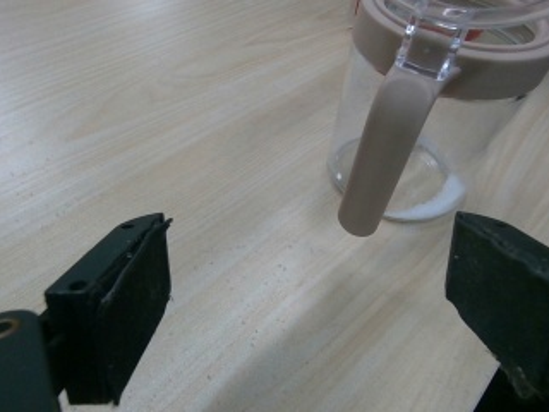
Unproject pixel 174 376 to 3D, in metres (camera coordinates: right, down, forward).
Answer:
(-0.038, 0.065, 0.141)

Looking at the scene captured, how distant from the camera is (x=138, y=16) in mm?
322

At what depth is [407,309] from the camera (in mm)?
164

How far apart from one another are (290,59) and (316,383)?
237 mm

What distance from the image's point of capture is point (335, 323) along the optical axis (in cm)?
15.9

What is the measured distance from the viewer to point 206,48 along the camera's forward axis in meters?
0.294

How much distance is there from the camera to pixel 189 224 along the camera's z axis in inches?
7.35

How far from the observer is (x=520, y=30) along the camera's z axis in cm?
15.0

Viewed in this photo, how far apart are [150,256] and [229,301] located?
83 millimetres

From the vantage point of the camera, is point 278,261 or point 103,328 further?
point 278,261

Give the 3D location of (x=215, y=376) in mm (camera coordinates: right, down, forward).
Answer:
(-23, 65, 142)

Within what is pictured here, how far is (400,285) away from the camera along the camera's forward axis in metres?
0.172

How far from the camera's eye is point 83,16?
1.035 feet

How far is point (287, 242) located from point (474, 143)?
0.094m

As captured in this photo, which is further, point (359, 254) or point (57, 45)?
point (57, 45)

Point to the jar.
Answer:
(440, 103)

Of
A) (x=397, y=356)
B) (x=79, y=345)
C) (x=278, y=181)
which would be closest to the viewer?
(x=79, y=345)

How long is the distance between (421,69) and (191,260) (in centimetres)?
12.3
